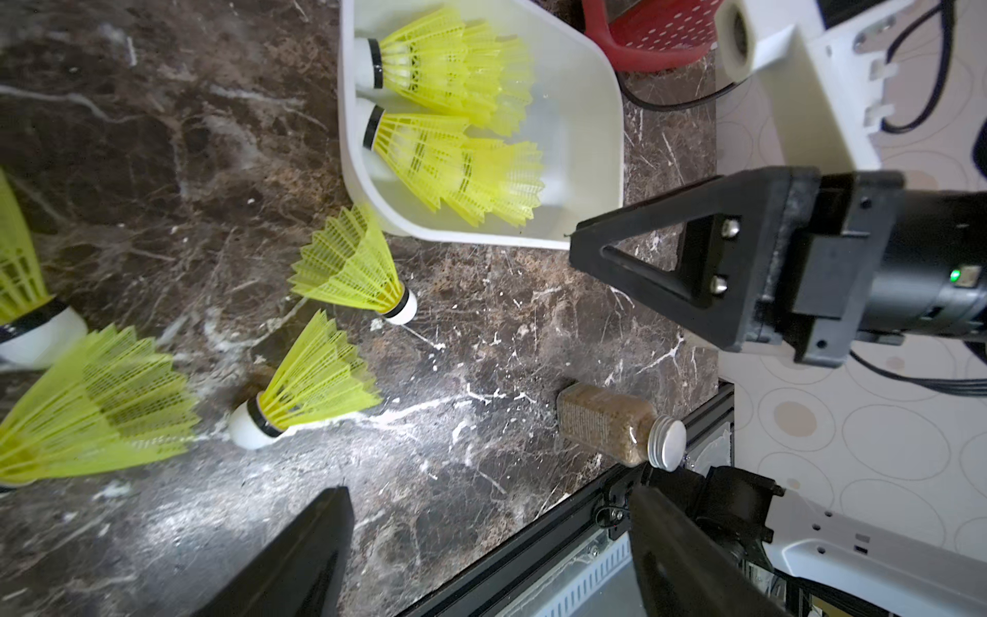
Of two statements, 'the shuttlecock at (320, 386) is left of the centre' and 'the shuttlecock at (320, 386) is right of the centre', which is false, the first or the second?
the second

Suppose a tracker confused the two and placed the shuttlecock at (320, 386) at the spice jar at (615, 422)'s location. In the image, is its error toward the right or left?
right

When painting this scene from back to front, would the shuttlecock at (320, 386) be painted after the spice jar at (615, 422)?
yes

